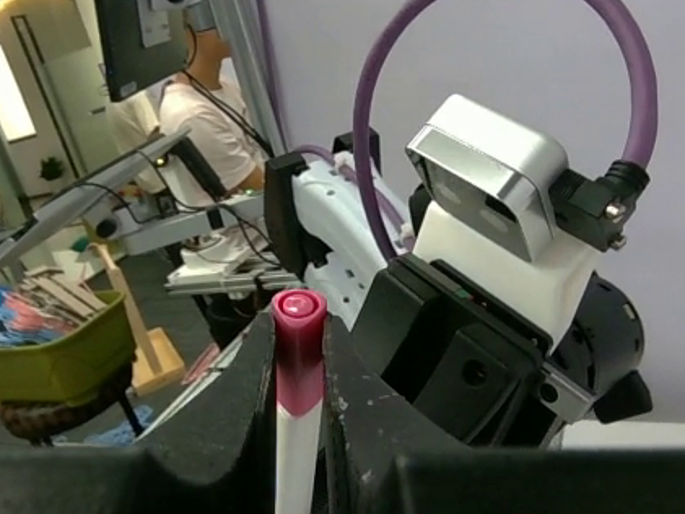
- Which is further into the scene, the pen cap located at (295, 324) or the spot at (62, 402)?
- The more distant is the spot at (62, 402).
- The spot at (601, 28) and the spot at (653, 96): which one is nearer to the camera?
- The spot at (653, 96) is nearer the lens.
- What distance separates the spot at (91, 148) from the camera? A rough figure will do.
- That's 203 in.
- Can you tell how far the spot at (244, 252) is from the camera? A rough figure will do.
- Looks like 59 in.
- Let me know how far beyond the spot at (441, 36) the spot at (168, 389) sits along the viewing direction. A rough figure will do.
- Just about 82 in.
